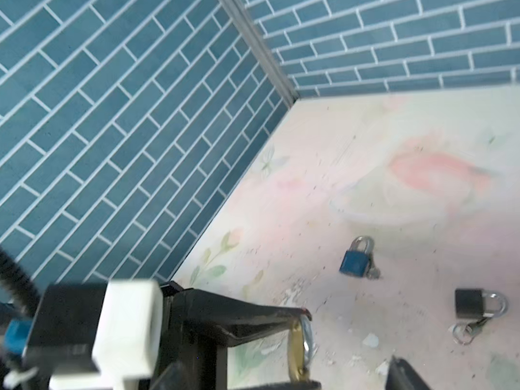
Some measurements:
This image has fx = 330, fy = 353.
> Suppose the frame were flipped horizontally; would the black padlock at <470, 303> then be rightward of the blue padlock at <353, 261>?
no
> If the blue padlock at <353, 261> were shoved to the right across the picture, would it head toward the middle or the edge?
the edge
